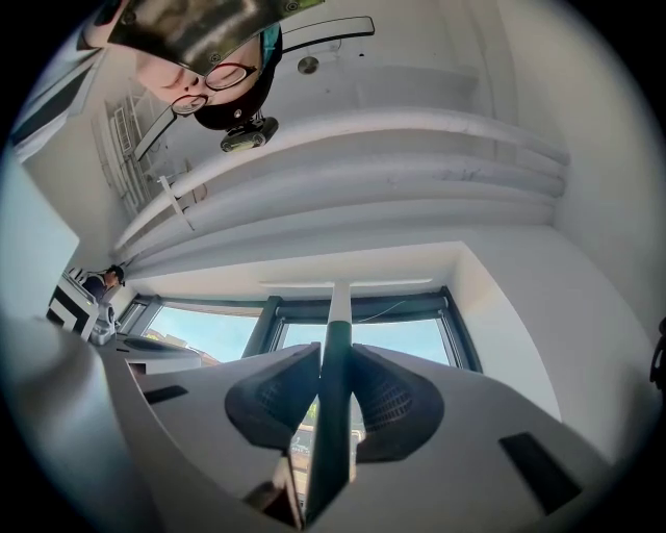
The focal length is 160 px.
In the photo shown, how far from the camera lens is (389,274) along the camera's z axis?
2.126ft

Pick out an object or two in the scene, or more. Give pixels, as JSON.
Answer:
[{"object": "handle", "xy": [331, 416]}, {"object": "blade", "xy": [342, 283]}]

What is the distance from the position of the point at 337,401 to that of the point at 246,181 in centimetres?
88.2

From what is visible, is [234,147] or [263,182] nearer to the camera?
[234,147]

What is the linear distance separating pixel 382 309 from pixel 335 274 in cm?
25.5

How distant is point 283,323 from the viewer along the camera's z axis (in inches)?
29.10

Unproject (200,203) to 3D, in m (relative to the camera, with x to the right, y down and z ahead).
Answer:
(-0.807, -0.383, 0.732)

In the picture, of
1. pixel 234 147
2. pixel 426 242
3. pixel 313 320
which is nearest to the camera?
pixel 234 147

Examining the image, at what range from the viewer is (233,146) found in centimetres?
16.8

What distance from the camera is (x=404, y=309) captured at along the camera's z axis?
2.089 ft

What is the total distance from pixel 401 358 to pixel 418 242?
21.72 inches

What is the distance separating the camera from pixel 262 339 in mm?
626

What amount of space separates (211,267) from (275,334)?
509mm

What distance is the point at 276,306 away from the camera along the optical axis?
77.0cm

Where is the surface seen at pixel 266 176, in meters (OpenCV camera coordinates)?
(-0.316, -0.421, 0.634)

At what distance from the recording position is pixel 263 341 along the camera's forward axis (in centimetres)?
62.5

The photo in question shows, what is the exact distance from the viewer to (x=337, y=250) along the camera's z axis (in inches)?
23.55
